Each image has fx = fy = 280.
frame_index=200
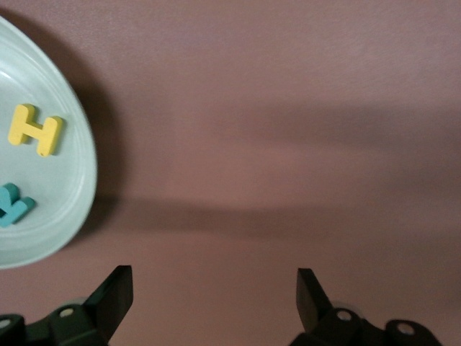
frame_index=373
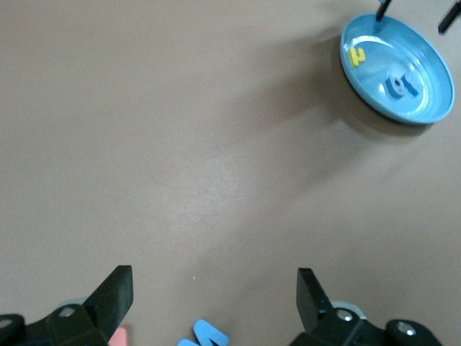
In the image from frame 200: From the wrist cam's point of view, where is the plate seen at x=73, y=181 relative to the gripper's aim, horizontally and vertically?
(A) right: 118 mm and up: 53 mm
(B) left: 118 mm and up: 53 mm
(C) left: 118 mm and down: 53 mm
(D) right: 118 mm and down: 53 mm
B
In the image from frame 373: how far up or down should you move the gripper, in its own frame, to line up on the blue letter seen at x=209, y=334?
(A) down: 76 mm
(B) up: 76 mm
A
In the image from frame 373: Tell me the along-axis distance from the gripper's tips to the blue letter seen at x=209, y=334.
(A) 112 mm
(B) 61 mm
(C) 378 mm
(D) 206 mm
B
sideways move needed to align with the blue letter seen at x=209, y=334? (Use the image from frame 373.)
left: 9 mm
